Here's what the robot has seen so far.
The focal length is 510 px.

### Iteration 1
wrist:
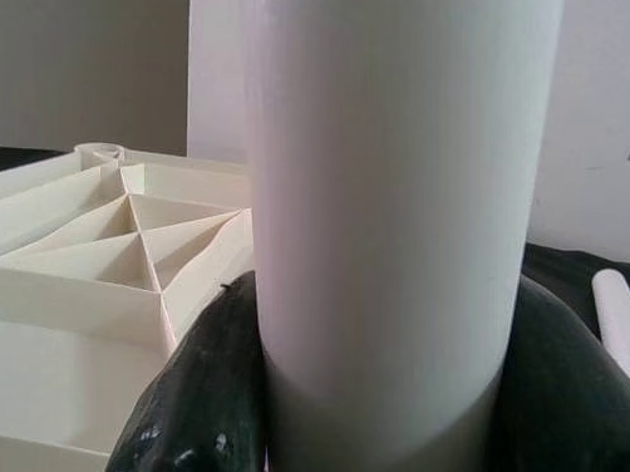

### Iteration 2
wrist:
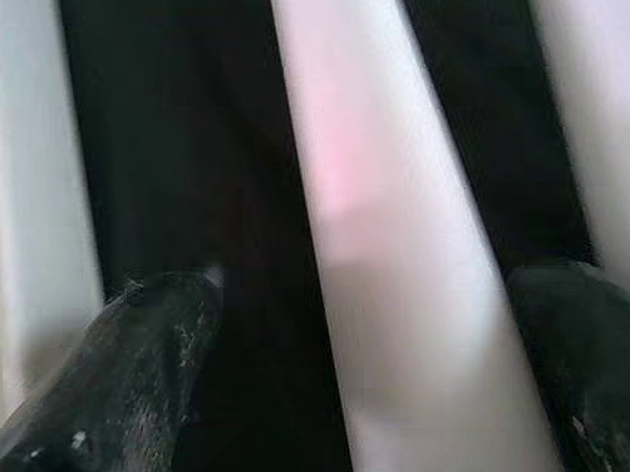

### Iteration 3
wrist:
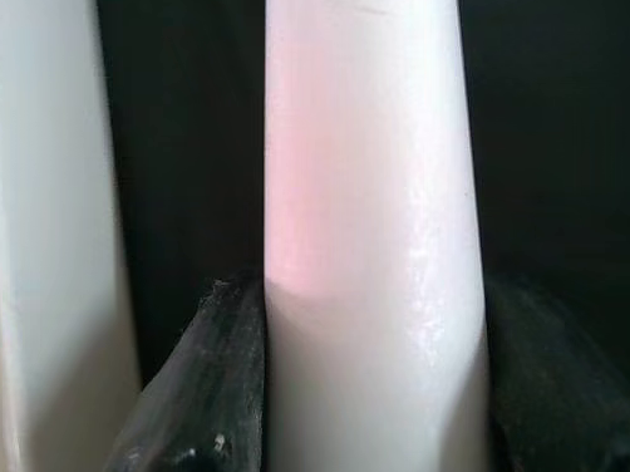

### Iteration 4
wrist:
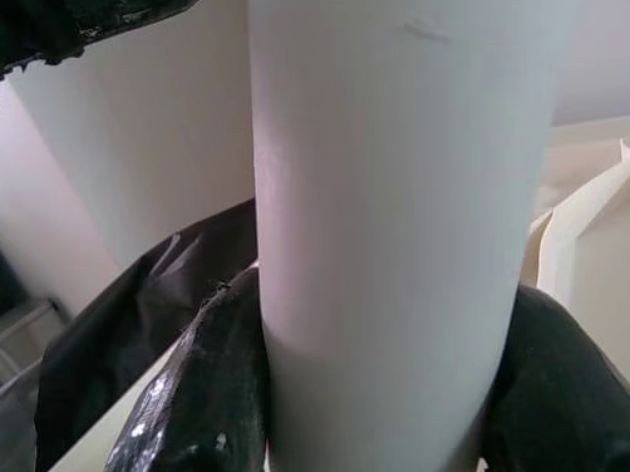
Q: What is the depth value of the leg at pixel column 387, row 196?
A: Close to 56 millimeters.
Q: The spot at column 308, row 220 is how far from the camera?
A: Roughly 60 millimeters.
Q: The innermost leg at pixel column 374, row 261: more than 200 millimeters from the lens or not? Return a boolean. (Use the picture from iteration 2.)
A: False
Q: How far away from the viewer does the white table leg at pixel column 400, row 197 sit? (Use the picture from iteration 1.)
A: 55 millimeters.
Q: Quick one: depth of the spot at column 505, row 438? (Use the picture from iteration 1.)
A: 65 millimeters from the camera.
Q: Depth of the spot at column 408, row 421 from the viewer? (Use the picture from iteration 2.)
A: About 79 millimeters.
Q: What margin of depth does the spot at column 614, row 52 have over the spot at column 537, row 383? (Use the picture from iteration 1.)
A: Estimated 416 millimeters.
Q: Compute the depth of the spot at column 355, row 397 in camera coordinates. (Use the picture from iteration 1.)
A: It's roughly 62 millimeters from the lens.
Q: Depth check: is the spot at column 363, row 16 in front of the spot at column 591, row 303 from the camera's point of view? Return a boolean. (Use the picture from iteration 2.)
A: False
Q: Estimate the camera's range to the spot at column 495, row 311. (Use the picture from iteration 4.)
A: Close to 63 millimeters.
